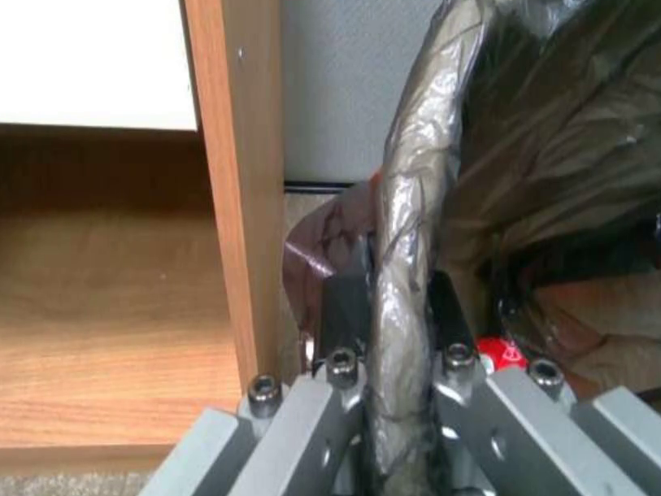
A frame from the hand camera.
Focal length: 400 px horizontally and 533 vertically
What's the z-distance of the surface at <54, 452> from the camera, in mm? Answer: The surface at <54, 452> sits about 298mm away.
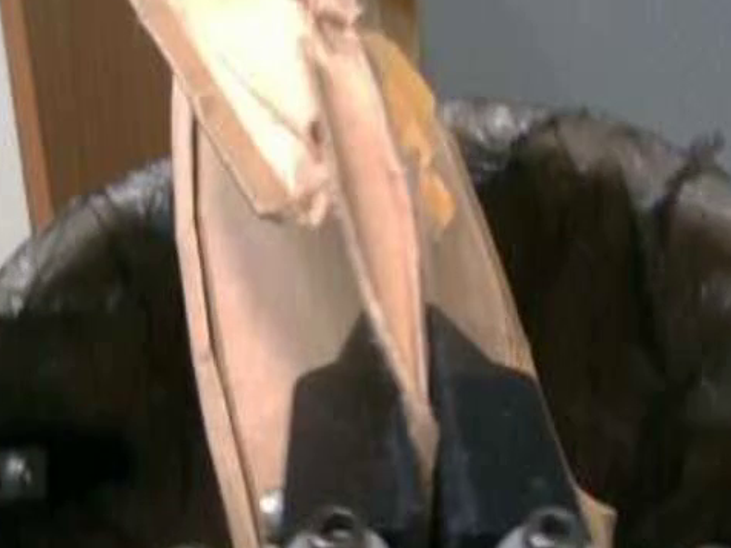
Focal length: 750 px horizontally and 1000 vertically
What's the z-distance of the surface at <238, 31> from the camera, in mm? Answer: The surface at <238, 31> sits about 136mm away.
